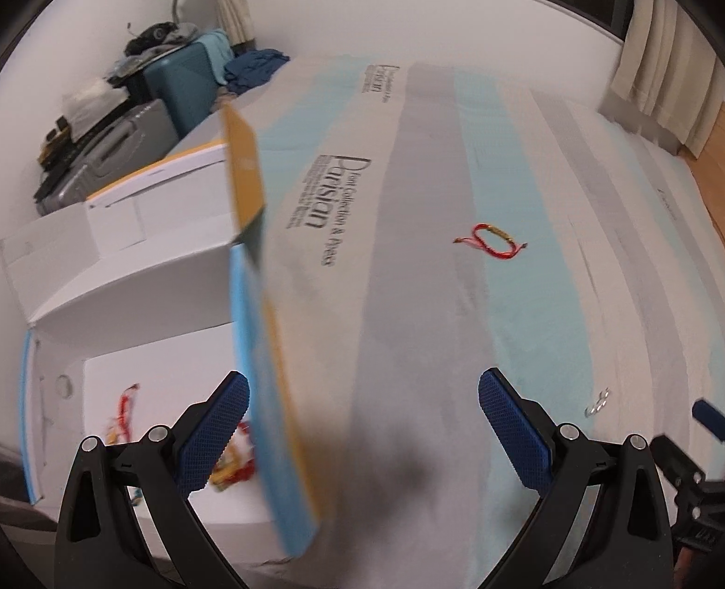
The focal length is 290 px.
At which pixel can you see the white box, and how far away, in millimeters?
[147,363], 269 millimeters

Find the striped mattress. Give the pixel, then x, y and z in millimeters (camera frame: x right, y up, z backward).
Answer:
(411, 317), at (53, -24, -305)

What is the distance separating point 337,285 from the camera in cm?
32.6

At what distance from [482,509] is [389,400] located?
0.151 metres

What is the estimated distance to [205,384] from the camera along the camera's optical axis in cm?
26.2

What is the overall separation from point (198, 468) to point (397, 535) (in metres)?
0.225

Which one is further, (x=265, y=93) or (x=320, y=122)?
(x=265, y=93)

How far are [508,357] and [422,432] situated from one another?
125 mm

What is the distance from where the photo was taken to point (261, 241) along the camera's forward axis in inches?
14.39

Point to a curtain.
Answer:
(663, 66)

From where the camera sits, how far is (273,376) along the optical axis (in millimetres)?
219

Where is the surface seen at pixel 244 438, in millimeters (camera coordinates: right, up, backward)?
(-114, -139, -234)

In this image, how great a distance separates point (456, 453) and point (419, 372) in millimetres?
91

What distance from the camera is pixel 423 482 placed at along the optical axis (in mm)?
217

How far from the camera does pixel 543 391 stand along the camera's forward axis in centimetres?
25.4

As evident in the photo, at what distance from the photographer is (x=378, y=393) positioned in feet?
0.861

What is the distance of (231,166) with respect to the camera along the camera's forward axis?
0.626 ft

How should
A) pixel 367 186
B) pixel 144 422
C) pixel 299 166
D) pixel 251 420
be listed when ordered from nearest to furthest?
pixel 251 420, pixel 144 422, pixel 367 186, pixel 299 166

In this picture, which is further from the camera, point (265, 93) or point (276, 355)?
point (265, 93)

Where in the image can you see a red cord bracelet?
(491, 237)

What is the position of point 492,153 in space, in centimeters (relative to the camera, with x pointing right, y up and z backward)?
(27.3, 29.8, -50.4)
